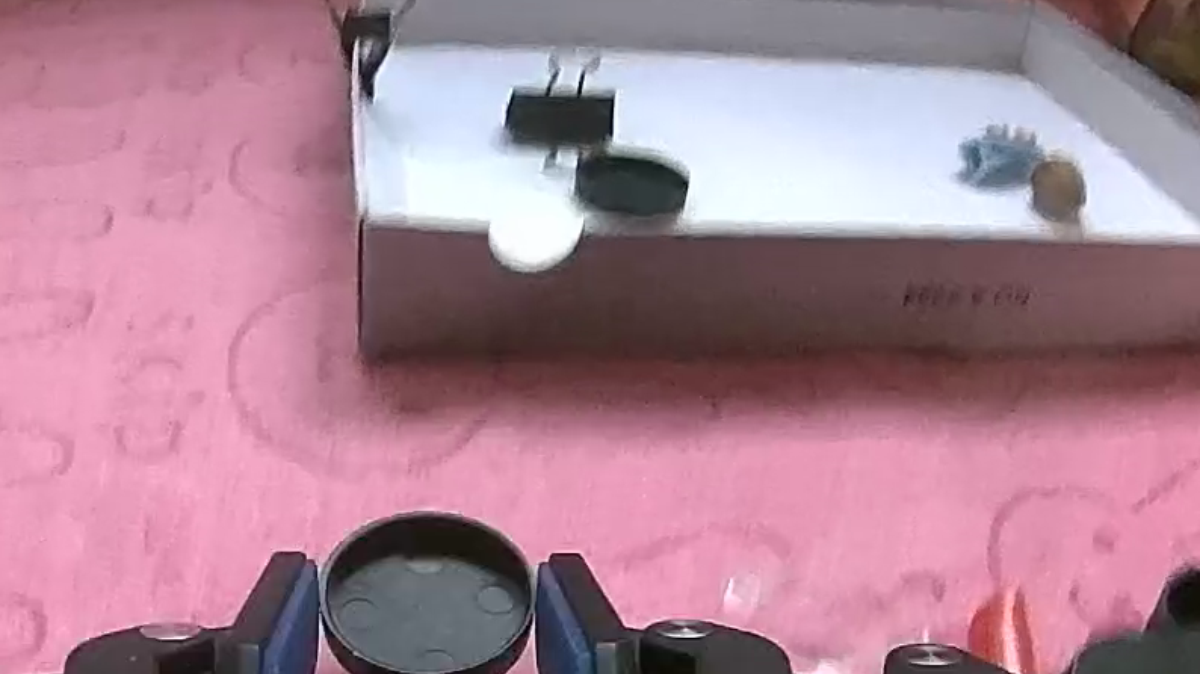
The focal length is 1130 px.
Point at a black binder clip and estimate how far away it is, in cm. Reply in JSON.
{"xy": [558, 109], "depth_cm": 35.7}
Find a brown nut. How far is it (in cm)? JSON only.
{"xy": [1057, 185], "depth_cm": 33.8}
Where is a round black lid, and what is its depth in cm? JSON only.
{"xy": [426, 605], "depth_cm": 16.9}
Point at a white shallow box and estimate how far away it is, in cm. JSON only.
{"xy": [865, 302], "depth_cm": 25.8}
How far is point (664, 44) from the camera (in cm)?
45.4
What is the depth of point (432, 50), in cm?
44.0
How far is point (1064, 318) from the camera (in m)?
0.265
